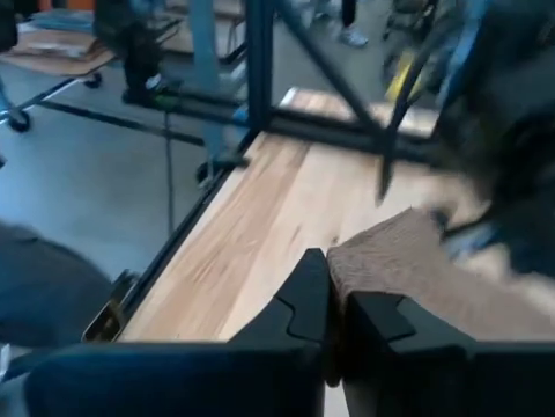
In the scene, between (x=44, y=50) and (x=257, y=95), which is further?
(x=44, y=50)

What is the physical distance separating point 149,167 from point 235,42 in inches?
28.25

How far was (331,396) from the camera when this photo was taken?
34.9cm

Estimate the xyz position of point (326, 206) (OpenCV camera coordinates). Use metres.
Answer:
(0.071, -0.003, 0.541)

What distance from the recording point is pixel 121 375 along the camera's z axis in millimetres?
35

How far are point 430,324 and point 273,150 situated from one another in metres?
0.59

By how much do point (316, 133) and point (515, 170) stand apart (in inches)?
17.70

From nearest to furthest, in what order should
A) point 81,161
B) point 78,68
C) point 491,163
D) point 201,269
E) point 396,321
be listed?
point 396,321 < point 491,163 < point 201,269 < point 78,68 < point 81,161

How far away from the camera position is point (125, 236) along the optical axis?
4.993 ft

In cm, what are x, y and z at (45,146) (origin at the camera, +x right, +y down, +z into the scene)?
(-118.3, -31.6, 194.0)

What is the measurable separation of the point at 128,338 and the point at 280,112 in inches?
18.21

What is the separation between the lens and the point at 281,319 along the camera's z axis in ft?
0.21

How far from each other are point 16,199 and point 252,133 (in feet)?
4.80

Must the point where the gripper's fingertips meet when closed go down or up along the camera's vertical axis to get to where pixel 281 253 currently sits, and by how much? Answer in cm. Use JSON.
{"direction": "down", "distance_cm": 3.8}

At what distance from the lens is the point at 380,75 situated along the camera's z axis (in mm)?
2617

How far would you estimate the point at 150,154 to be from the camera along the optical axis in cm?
190.8

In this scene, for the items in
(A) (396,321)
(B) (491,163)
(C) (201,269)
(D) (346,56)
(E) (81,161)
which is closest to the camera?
(A) (396,321)

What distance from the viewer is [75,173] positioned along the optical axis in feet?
5.87

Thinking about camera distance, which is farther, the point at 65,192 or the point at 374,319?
the point at 65,192

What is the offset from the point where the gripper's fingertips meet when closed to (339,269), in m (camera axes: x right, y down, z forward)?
(0.000, -0.003, -0.020)

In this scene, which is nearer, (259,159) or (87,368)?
(87,368)

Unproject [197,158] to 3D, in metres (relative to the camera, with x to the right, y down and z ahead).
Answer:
(-0.404, -0.254, 1.904)

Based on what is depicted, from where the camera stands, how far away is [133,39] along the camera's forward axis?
627 millimetres

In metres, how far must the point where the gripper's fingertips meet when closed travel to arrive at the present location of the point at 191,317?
0.33

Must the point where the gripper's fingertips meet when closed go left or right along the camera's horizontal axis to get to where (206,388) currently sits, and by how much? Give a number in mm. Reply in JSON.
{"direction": "left", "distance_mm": 21}

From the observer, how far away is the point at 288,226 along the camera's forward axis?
1.678 feet

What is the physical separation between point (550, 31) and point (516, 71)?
3.0 centimetres
